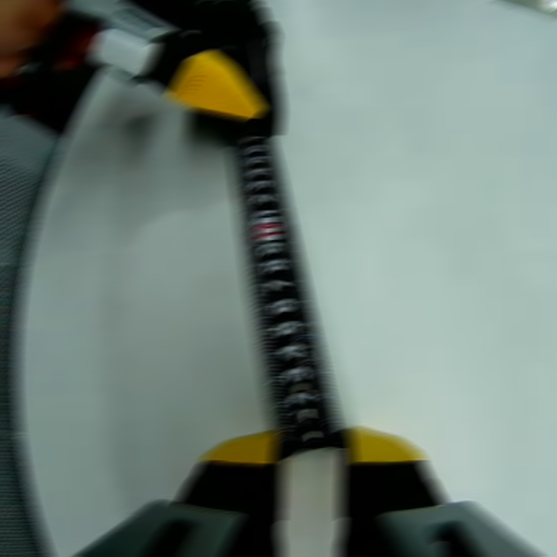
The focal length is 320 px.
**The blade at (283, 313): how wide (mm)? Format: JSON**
{"answer_mm": 22}

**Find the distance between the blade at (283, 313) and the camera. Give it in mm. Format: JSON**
{"answer_mm": 123}

